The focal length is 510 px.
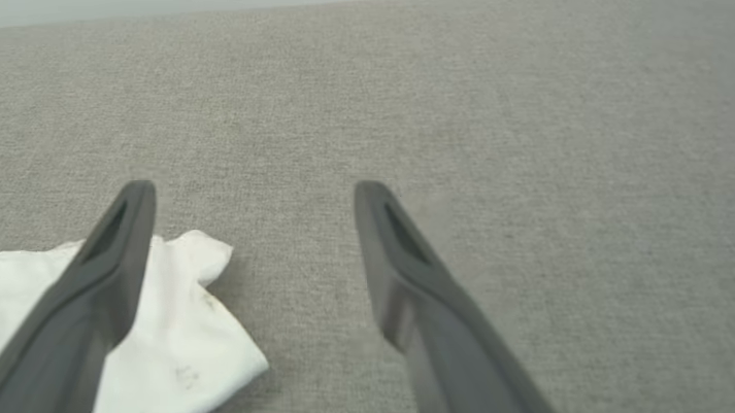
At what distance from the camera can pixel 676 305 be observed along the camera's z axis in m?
0.230

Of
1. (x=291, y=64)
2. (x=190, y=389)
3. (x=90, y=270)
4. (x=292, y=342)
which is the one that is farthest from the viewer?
(x=291, y=64)

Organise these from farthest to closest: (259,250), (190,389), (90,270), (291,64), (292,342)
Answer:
1. (291,64)
2. (259,250)
3. (292,342)
4. (190,389)
5. (90,270)

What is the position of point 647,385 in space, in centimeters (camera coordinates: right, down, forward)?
(9.7, 6.3, 20.7)

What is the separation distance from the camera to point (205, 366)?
0.180 metres

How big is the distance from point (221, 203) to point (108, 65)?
0.580ft

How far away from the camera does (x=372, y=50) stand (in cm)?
34.8

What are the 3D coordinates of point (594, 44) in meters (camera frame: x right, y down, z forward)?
(0.146, -0.107, 0.361)

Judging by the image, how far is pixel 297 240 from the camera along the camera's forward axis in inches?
9.20

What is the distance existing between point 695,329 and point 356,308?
128 millimetres

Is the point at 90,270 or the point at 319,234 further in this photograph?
the point at 319,234

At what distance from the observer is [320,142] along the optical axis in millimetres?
277

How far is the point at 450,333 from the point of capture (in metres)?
0.081

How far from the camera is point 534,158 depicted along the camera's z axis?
27.9 centimetres

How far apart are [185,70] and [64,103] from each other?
8.5 cm

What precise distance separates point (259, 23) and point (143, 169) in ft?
0.611

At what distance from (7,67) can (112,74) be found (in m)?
0.098

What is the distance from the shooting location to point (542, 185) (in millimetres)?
267

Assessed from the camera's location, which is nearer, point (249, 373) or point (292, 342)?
point (249, 373)

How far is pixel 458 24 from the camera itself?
15.05 inches

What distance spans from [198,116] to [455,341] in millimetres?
249

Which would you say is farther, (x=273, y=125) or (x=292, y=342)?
(x=273, y=125)

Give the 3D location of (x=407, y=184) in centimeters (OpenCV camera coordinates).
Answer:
(1.9, -1.1, 26.0)
